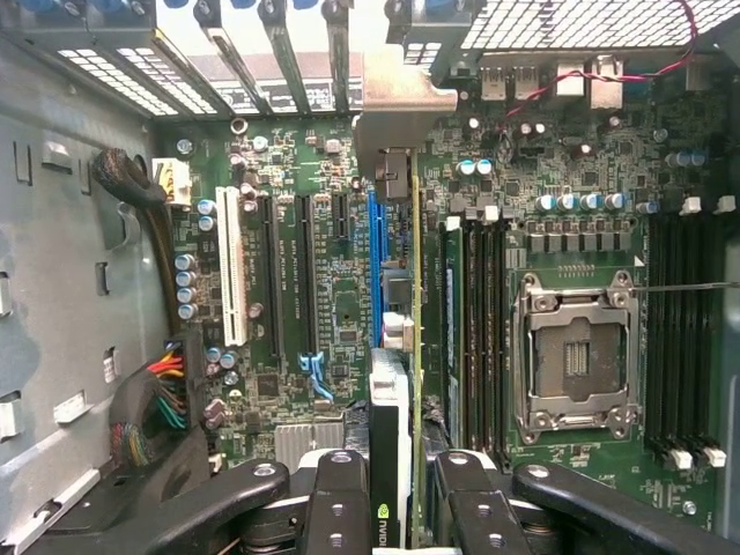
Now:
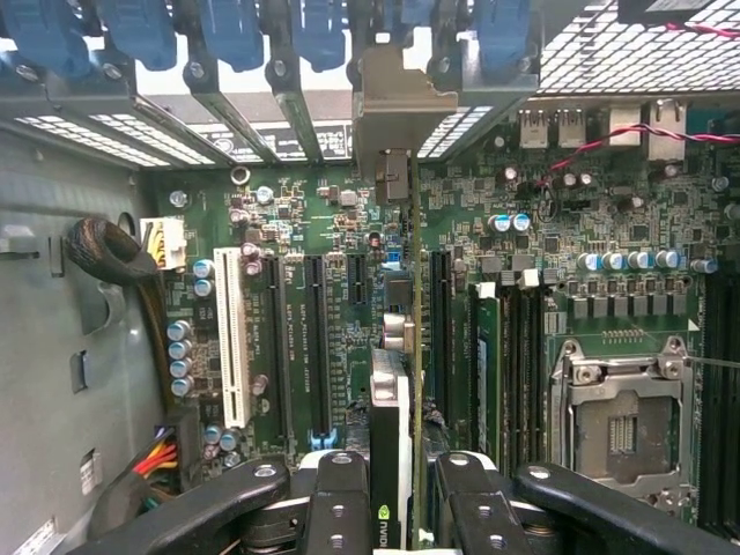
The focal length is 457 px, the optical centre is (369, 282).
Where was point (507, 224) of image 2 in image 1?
[471, 168]
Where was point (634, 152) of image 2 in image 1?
[581, 103]
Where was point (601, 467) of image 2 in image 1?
[558, 387]
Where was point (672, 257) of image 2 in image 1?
[618, 198]
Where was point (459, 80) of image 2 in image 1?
[409, 16]
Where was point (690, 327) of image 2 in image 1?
[636, 263]
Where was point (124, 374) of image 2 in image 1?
[138, 292]
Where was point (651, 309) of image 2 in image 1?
[600, 245]
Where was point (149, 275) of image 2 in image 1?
[161, 203]
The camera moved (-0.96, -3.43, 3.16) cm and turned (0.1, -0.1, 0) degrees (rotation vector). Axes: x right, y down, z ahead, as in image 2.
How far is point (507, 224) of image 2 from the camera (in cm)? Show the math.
Same point in image 1: (471, 168)
Lens distortion: small
With the camera's turn undone = (471, 168) rotated by (-0.1, 0.1, 0) degrees = (472, 169)
Disparity in y = 169 - 224 = -55 px
Pixels from centre = 169 - 282 = -113 px
Depth = (focal length * move down - pixels from centre * move ahead) / disparity = (457 * (-3.43) - (-113) * 3.16) / (-55) = (-1567.51 - (-357.08)) / (-55) = -1210.43 / (-55) = 22.0 cm
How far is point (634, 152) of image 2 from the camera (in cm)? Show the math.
Same point in image 1: (581, 103)
Lens distortion: small
With the camera's turn undone = (581, 103) rotated by (-0.1, 0.1, 0) degrees = (582, 104)
Disparity in x = 582 - 634 = -52 px
Pixels from centre = 582 - 369 = 213 px
Depth = (focal length * move right - pixels from centre * move ahead) / disparity = (457 * (-0.96) - 213 * 3.16) / (-52) = (-438.72 - 673.08) / (-52) = -1111.8 / (-52) = 21.4 cm
